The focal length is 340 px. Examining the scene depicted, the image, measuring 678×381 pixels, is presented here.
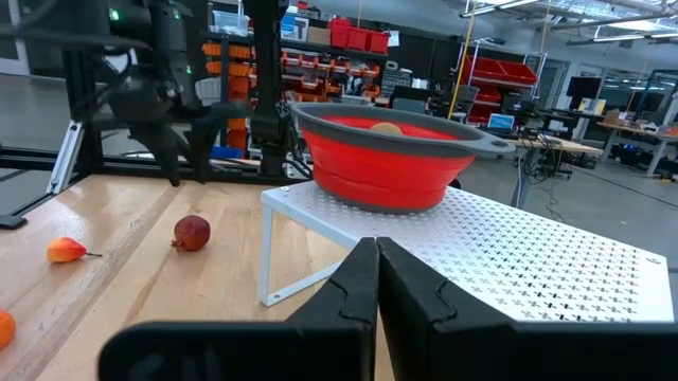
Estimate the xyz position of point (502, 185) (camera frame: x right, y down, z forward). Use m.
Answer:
(1.916, -0.074, 4.027)

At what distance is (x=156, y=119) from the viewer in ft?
1.21

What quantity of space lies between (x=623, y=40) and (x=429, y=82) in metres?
2.81

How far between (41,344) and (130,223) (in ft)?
0.79

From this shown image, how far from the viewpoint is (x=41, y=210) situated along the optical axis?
519 mm

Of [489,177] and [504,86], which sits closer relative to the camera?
[489,177]

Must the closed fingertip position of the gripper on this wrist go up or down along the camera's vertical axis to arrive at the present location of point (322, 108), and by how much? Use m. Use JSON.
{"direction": "up", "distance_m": 0.118}

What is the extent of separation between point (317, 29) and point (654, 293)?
2235mm

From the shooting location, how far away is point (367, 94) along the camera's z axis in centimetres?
233.5

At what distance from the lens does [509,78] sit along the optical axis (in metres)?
4.84

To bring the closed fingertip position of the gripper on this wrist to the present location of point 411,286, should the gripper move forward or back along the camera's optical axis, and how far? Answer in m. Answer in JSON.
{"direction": "back", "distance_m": 0.038}

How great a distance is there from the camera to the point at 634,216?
359.0cm

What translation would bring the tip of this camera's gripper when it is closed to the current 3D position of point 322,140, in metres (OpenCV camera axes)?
(-0.026, -0.063, 0.187)

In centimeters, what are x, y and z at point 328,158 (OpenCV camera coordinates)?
(-1.0, -3.0, 30.8)

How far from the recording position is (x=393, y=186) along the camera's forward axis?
11.80 inches

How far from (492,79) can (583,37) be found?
1537 mm

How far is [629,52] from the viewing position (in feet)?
15.88

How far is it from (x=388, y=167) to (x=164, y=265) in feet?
1.06

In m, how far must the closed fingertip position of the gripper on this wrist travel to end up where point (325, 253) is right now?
0.41

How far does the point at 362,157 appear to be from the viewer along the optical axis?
0.28m

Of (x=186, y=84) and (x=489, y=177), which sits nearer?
(x=186, y=84)

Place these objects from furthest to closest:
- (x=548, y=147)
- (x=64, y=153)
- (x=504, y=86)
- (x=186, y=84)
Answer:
(x=504, y=86) > (x=548, y=147) > (x=64, y=153) > (x=186, y=84)

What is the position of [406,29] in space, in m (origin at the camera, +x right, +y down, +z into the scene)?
(0.914, -2.269, 4.737)

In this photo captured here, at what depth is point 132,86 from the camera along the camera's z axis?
344 mm

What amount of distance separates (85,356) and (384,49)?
90.38 inches

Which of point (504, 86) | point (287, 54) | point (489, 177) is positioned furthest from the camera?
point (504, 86)

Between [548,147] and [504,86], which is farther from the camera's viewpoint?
[504,86]
